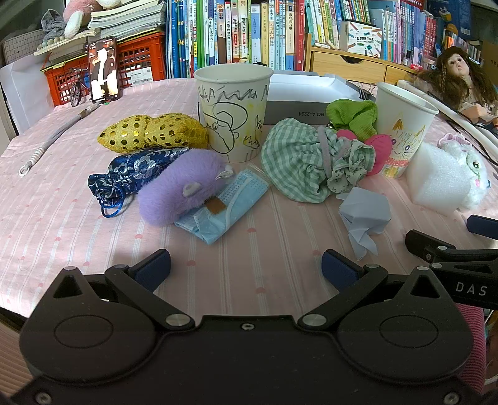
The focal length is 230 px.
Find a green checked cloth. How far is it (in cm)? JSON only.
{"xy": [305, 161], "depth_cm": 18.6}
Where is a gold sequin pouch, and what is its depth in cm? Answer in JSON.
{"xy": [152, 132], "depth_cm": 19.4}
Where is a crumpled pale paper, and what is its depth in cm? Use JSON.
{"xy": [364, 214], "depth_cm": 15.3}
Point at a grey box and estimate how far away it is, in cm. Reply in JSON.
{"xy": [305, 93], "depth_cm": 41.9}
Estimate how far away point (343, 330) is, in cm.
5.2
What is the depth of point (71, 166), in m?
0.242
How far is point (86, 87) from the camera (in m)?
0.464
